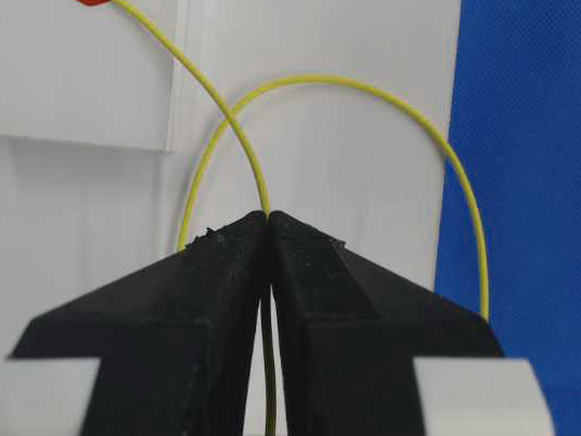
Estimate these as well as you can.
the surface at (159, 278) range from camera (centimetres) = 9
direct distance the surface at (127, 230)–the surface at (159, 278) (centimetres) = 13
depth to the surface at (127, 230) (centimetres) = 22
